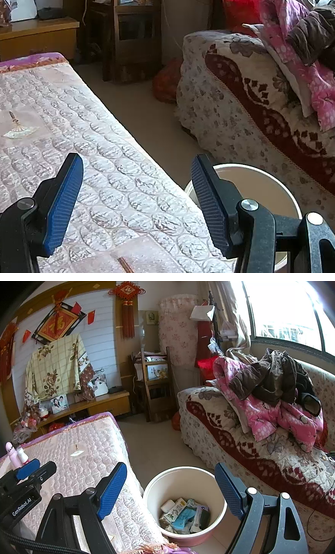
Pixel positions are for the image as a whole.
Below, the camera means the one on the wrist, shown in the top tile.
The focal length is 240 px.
Depth estimate for the point at <232, 229>, please. Give it in millimetres. Reply in plain English.
=> It's roughly 75 millimeters from the lens.
Depth estimate for the point at <245, 56>, please. Give it in millimetres. Reply in plain English.
=> It's roughly 764 millimeters from the lens.
Depth estimate for the point at <168, 50>, please. Give it in millimetres. Reply in plain English.
=> It's roughly 1621 millimeters from the lens.
Depth estimate for the point at <0, 13>, please. Give it in millimetres. Reply in plain English.
=> It's roughly 1045 millimeters from the lens.
Depth estimate for the point at <54, 55>, please. Give it in millimetres. Reply in plain English.
=> It's roughly 692 millimeters from the lens.
Depth estimate for the point at <301, 34>, please. Give it in millimetres. Reply in plain English.
=> It's roughly 616 millimeters from the lens.
How far does the point at <178, 34> lie from the point of view of this shot (millimetres)? Reply in plain English.
=> The point at <178, 34> sits about 1598 millimeters away.
